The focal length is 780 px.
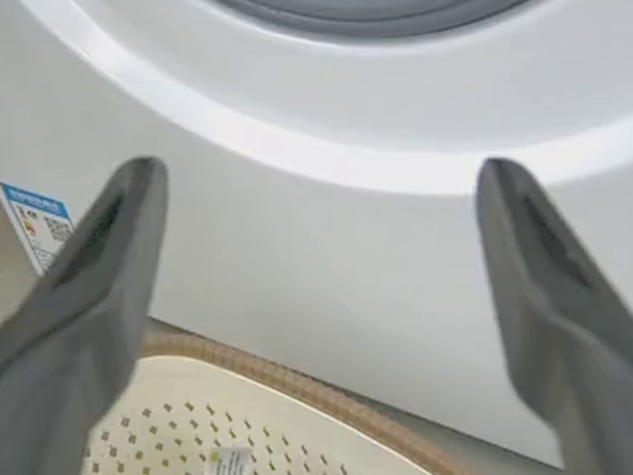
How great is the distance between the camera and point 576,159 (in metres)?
0.34

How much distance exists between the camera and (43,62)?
46.4 centimetres

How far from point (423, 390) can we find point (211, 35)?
263 mm

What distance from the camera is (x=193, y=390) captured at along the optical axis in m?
0.47

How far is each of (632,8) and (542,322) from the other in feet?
0.83

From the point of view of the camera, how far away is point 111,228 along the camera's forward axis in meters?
0.10

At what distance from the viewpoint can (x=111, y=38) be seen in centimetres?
44.7

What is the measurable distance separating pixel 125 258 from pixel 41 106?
447 mm

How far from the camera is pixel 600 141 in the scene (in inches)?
13.25

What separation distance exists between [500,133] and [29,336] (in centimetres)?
31.1

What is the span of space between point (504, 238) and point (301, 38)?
1.010ft

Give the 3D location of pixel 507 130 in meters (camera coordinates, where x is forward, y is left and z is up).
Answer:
(0.361, -0.089, 0.050)

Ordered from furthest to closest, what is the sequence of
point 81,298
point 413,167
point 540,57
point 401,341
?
point 401,341 → point 413,167 → point 540,57 → point 81,298

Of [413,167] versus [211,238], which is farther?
[211,238]

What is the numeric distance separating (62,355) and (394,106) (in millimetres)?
321

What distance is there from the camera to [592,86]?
327 millimetres

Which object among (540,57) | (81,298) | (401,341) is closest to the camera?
(81,298)

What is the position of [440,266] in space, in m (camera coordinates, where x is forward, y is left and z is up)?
(0.426, -0.067, -0.015)

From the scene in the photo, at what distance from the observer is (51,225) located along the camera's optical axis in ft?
1.98

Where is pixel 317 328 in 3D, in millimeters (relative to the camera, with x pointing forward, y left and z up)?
(525, -1, -58)

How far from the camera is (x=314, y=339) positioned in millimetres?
536

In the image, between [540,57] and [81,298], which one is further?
[540,57]

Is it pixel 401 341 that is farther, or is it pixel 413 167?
pixel 401 341
